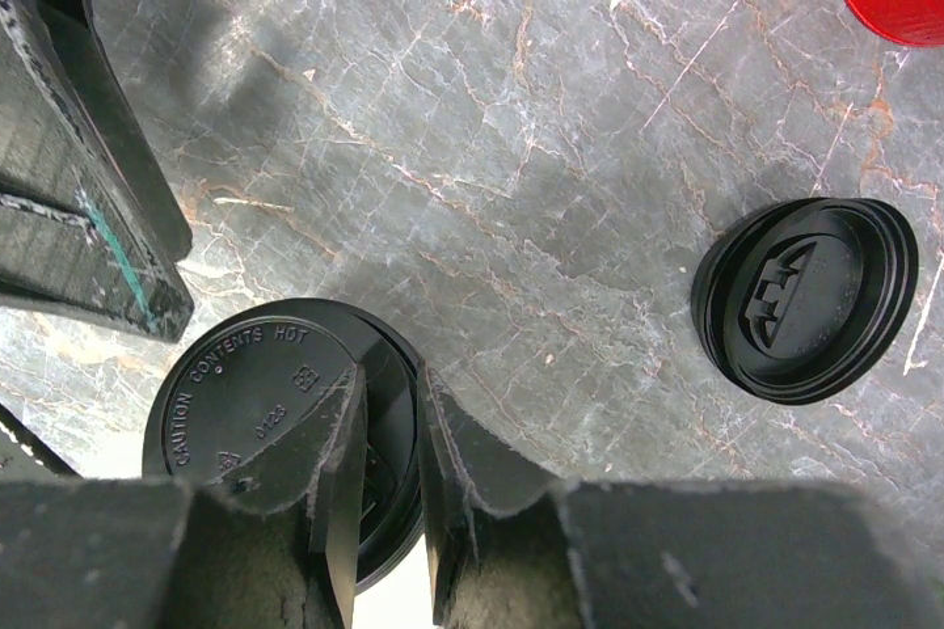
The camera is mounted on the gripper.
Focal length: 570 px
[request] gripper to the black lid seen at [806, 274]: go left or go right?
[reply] right
